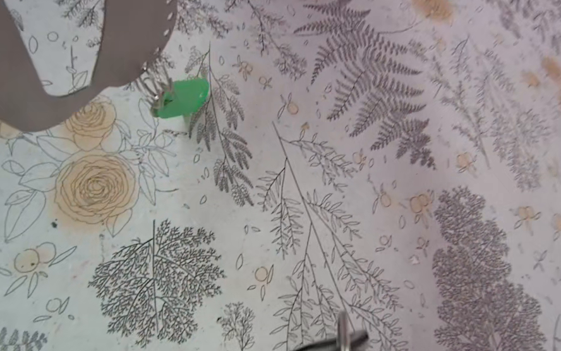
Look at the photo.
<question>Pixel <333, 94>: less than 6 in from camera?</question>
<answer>no</answer>
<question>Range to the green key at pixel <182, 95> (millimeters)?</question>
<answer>Maybe 267 mm.</answer>
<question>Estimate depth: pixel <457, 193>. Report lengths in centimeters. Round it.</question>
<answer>About 31 cm.</answer>
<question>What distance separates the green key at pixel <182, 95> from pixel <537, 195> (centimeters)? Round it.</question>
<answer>Looks like 28 cm.</answer>
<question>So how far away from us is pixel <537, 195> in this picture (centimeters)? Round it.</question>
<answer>Roughly 32 cm.</answer>
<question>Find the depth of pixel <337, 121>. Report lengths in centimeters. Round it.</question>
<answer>Pixel <337, 121> sits about 30 cm away.</answer>
